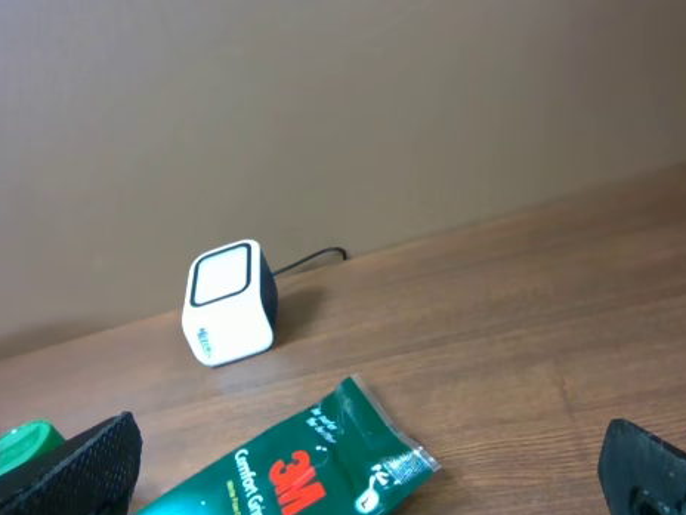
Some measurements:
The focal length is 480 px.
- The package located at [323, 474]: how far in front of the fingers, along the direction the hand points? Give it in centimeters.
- 15.8 cm along the approach axis.
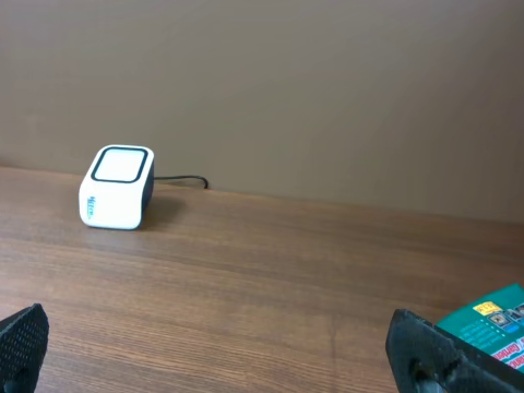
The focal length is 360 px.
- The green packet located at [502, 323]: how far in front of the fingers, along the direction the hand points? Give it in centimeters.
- 16.5 cm along the approach axis.
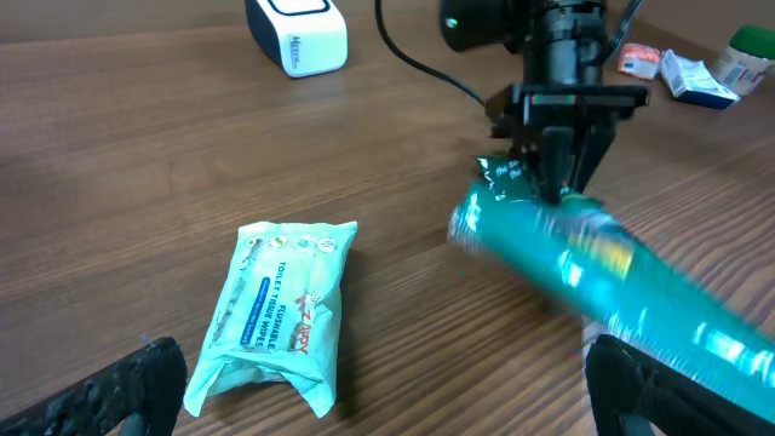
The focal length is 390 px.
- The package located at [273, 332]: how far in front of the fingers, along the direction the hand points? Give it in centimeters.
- 8.3 cm along the approach axis.
